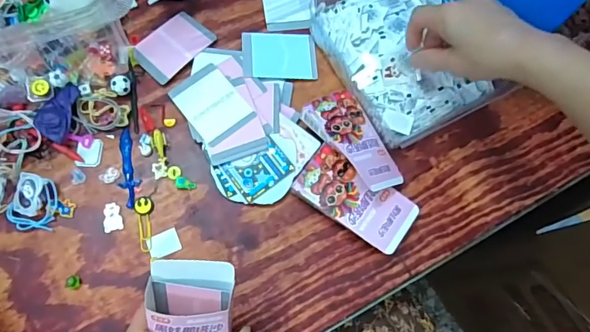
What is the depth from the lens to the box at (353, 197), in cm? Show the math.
Edge pixels: (306, 165), (407, 233)
Physical size across the line of sight ≈ 12.8 cm
Apparent size = √((407 − 306)² + (233 − 165)²) = 122 px
Focal length ≈ 450 px
Distance = focal length × physical size ÷ apparent size = 450 × 12.8 ÷ 122 = 47.2 cm
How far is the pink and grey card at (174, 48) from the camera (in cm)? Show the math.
Edge pixels: (144, 70), (199, 22)
Physical size across the line of sight ≈ 8.7 cm
Apparent size = √((199 − 144)² + (70 − 22)²) = 73 px
Distance = focal length × physical size ÷ apparent size = 450 × 8.7 ÷ 73 = 53.6 cm
